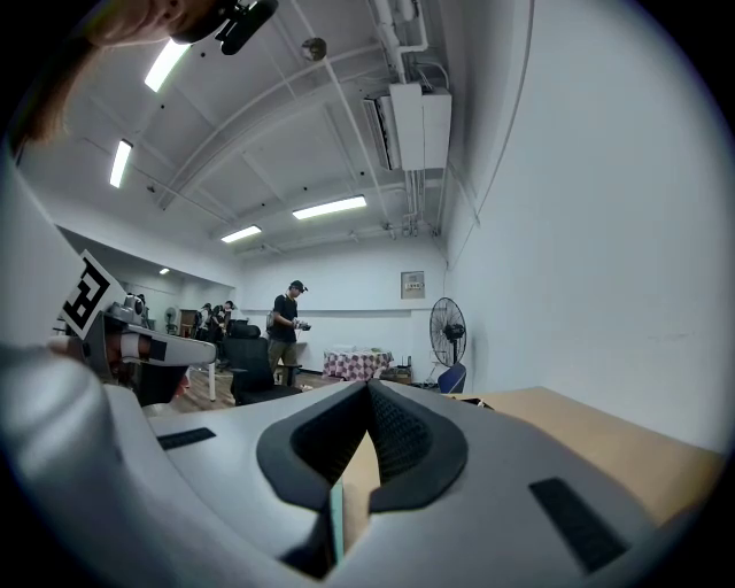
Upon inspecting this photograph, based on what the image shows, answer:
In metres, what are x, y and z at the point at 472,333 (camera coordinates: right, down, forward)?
(1.179, 0.431, 1.759)

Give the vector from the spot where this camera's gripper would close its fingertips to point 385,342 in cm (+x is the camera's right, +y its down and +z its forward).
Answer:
(34.4, 86.3, 316.1)

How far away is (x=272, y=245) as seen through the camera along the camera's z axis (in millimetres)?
3980

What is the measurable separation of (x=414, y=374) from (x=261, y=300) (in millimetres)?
4186

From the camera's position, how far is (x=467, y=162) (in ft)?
4.783

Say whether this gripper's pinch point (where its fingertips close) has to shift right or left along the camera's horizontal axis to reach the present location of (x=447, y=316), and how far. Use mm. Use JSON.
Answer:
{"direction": "right", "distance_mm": 928}

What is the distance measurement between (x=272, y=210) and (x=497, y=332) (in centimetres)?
389.2

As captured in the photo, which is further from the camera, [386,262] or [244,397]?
[386,262]

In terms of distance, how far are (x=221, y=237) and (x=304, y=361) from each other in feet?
12.168

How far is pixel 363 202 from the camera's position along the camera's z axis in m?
2.251

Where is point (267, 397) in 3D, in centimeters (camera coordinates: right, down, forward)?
(-85.2, 86.9, 122.2)

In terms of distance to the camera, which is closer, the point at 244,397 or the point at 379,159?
the point at 244,397

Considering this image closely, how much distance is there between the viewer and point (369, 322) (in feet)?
11.292

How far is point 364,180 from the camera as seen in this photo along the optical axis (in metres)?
2.461

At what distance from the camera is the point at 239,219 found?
3.248 m

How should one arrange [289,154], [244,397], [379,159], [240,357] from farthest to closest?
[289,154] → [379,159] → [240,357] → [244,397]

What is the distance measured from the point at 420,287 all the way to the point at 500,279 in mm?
2110

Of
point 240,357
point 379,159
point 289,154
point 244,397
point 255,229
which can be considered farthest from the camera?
point 255,229

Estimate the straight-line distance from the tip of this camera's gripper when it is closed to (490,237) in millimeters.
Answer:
1601

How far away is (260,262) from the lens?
4566mm

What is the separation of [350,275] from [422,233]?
5.719 feet

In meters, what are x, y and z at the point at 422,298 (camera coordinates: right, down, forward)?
(1.024, 0.050, 3.189)

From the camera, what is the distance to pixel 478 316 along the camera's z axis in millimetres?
1595

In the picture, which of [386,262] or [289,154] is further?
[386,262]

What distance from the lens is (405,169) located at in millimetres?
1722

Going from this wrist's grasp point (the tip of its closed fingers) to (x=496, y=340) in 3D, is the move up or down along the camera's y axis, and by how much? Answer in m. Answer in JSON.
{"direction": "down", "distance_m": 0.304}

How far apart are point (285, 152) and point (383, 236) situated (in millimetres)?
2419
